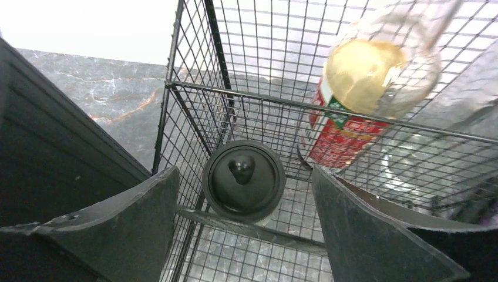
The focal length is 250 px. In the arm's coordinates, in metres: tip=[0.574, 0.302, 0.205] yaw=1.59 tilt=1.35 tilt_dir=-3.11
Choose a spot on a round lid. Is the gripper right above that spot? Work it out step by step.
Round lid: pixel (242, 175)
Spot straight below the gripper: (247, 176)
Offset right in the image ≈ -0.003 m
Offset up in the image ≈ 0.001 m
Image right, in the arm's axes = (cos(yaw), sin(yaw)) = (cos(1.59), sin(1.59)) = (-0.019, 1.000)
Image up, in the arm's axes = (-sin(yaw), cos(yaw)) = (-1.000, -0.019)
Move = offset right · image right + offset up · image up = -0.003 · (-0.019, 1.000) + 0.001 · (-1.000, -0.019) = (-0.001, -0.003) m
Goal = tip + move = (0.574, 0.302) + (-0.001, -0.003) = (0.573, 0.299) m
Distance to move = √((-0.001)² + (-0.003)²) = 0.003 m
Lined up (within 0.02 m)? 0.003 < 0.02, so yes
